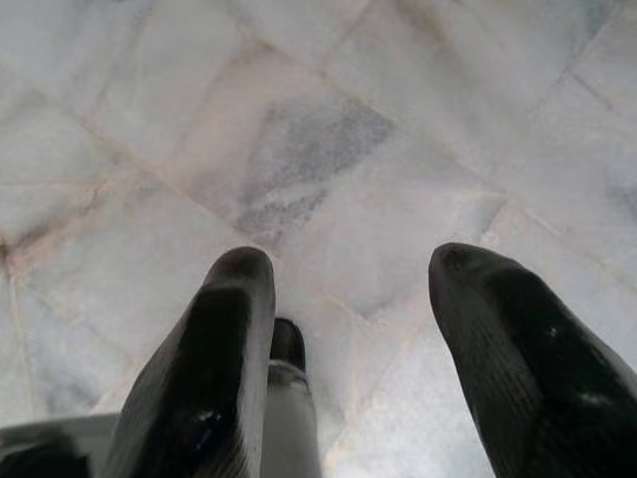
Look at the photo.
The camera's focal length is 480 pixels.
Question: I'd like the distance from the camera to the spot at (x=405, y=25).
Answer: Somewhere near 69.4 centimeters.

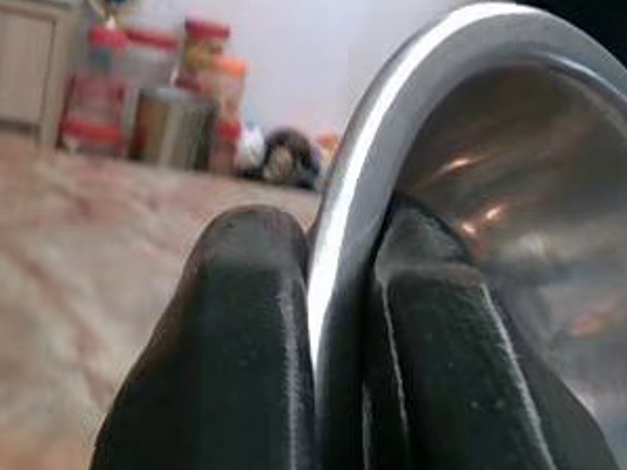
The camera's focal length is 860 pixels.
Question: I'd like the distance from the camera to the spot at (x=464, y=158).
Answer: Somewhere near 15.4 centimeters.

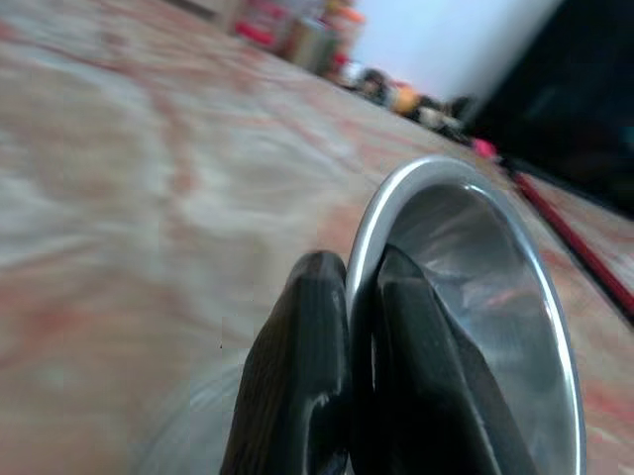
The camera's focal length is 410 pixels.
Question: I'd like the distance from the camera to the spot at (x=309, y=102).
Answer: Somewhere near 63.3 centimeters.

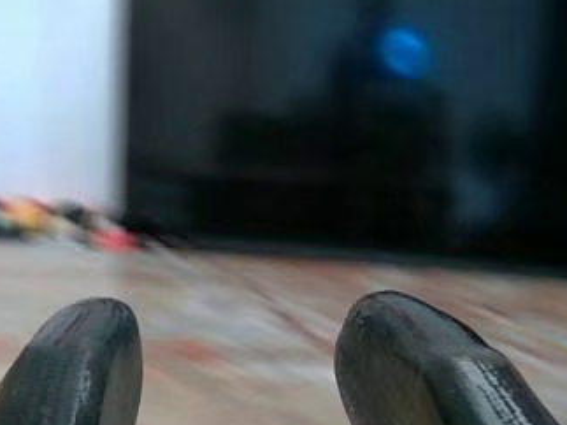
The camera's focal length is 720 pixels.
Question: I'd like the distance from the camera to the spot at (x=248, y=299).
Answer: Somewhere near 78.0 centimeters.

